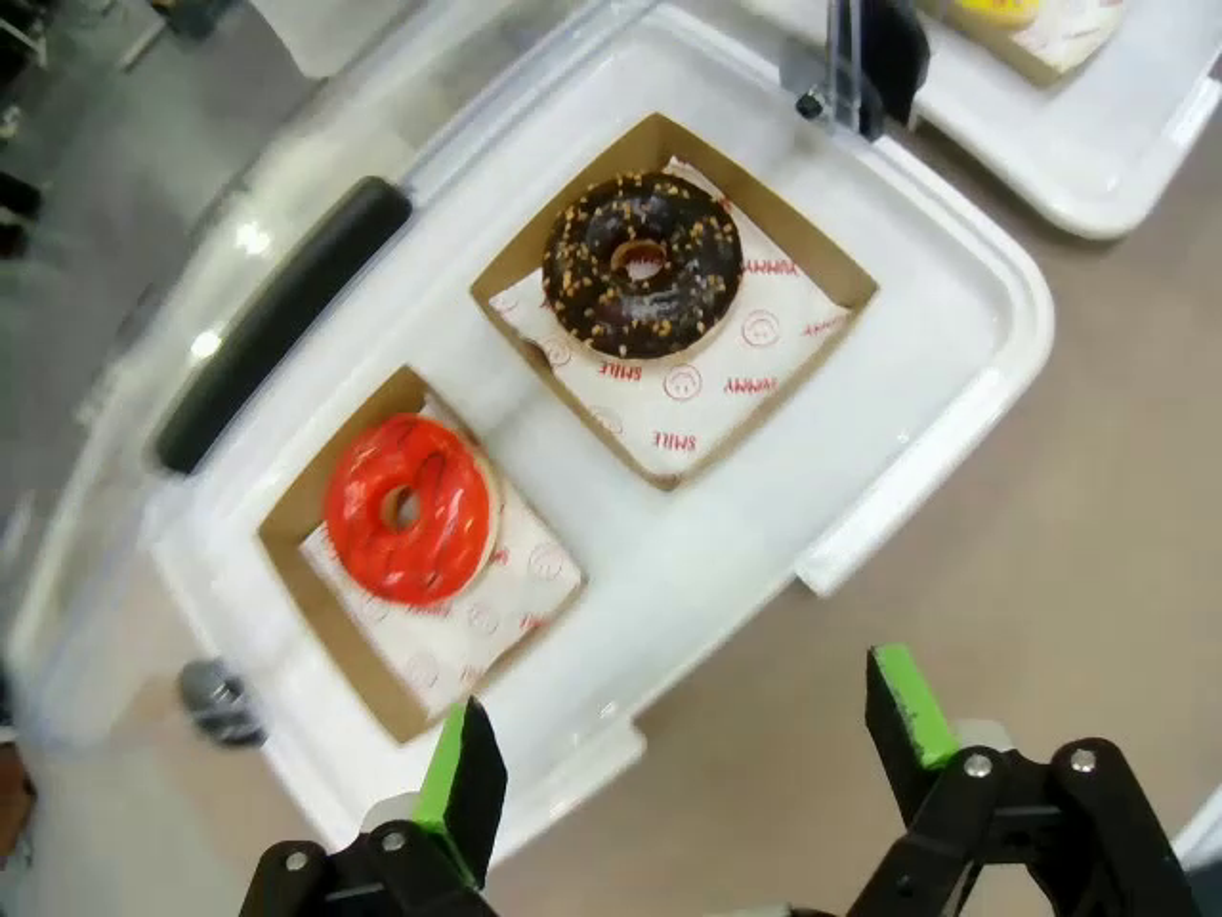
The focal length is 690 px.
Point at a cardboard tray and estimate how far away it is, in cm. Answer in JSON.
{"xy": [646, 148], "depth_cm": 30.8}
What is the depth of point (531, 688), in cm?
31.5
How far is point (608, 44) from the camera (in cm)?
33.7
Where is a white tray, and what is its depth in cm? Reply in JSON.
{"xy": [1093, 148], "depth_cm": 27.5}
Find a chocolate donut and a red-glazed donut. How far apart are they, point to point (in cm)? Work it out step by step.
Chocolate donut: at (655, 218), depth ≈ 29.3 cm
Red-glazed donut: at (422, 562), depth ≈ 30.5 cm
Difference across the image ≈ 18.6 cm
Depth difference = 30.5 - 29.3 = 1.2 cm
Straight-line distance = sqrt(difference across the image^2 + depth difference^2) = sqrt(18.6^2 + 1.2^2) = 18.6 cm
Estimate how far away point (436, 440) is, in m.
0.306
